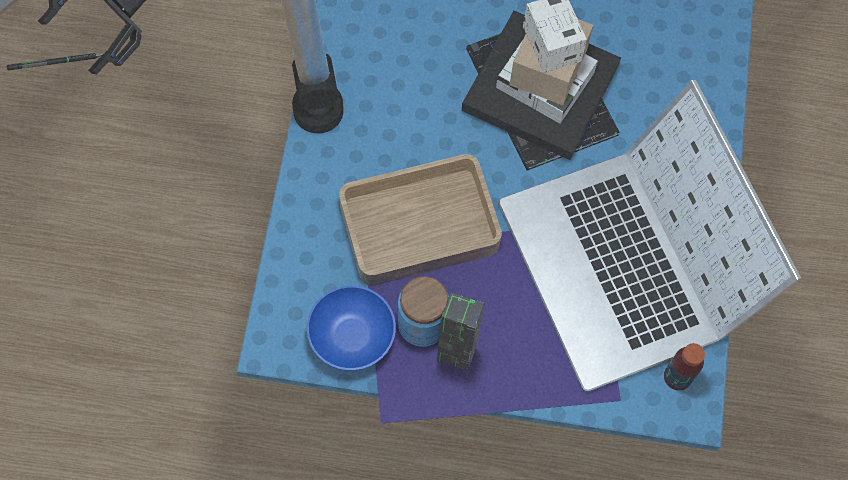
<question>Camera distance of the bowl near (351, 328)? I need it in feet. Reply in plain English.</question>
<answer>The distance from the camera to the bowl near (351, 328) is 6.6 feet.</answer>
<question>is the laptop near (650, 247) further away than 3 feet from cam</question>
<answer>Yes</answer>
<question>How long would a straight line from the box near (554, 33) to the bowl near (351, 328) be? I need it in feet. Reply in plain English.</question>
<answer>Taking depth into account, the box near (554, 33) and the bowl near (351, 328) are 1.7 feet apart.</answer>
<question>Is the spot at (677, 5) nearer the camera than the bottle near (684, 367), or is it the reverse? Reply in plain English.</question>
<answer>Of the spot at (677, 5) and the bottle near (684, 367), the one in front from the camera's view is the bottle near (684, 367).</answer>
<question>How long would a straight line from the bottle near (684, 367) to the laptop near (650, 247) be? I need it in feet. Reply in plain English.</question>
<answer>Measured in 3D, the distance from the bottle near (684, 367) to the laptop near (650, 247) is 0.7 feet.</answer>
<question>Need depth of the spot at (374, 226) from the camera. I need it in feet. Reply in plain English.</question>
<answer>From where the picture was taken, the spot at (374, 226) is about 6.8 feet away.</answer>
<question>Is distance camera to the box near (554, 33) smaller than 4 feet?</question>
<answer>No</answer>
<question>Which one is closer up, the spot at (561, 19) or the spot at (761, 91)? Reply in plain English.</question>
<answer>Comparing the spot at (561, 19) with the spot at (761, 91), the nearer to the camera is the spot at (561, 19).</answer>
